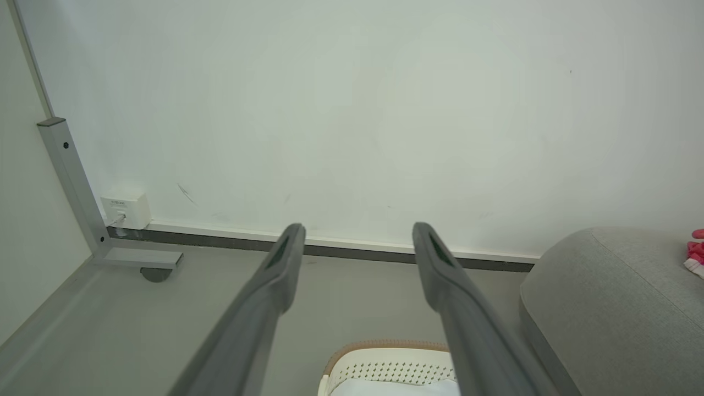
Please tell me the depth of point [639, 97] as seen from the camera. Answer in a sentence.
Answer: The estimated depth of point [639, 97] from the camera is 61.4 cm.
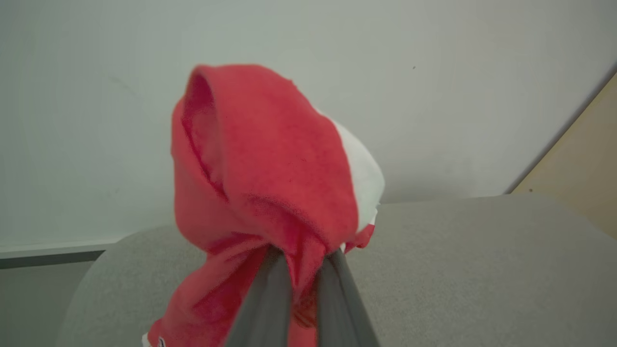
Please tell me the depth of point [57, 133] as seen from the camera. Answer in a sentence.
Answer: The estimated depth of point [57, 133] from the camera is 36.2 cm.
